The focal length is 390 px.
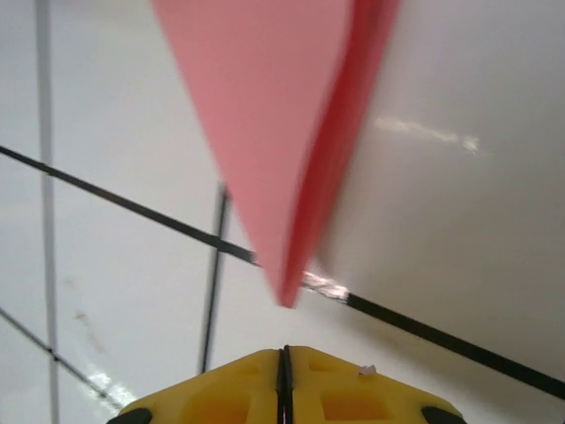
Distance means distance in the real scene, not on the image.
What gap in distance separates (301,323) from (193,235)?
4.7cm

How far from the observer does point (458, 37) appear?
8.2 cm

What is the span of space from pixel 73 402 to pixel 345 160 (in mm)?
197

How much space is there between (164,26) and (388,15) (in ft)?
0.233

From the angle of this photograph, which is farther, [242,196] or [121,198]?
[121,198]

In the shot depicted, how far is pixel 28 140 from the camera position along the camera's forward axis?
0.176 meters

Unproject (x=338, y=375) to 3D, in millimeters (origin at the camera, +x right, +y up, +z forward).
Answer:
(11, -31, 73)

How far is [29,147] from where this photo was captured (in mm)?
176

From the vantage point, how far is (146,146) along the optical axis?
136 mm

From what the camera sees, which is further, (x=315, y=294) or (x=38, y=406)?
(x=38, y=406)

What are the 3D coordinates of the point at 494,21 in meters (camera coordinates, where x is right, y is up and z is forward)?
(0.042, 0.038, 0.078)

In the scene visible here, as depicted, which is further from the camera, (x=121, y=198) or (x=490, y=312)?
(x=121, y=198)

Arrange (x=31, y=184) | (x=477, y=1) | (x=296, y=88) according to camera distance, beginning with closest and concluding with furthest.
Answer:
(x=477, y=1), (x=296, y=88), (x=31, y=184)

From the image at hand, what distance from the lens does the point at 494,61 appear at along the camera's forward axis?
0.261 ft

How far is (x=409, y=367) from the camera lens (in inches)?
3.94

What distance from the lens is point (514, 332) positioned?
0.283 feet

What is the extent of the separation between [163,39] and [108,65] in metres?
0.029

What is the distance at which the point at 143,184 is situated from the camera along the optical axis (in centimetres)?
14.0

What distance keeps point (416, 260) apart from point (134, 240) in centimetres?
10.4

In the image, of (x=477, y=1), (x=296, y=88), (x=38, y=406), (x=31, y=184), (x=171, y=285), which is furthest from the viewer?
(x=38, y=406)

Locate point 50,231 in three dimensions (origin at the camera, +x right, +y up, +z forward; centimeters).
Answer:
(-10.9, -0.9, 18.0)

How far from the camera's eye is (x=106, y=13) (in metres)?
0.135
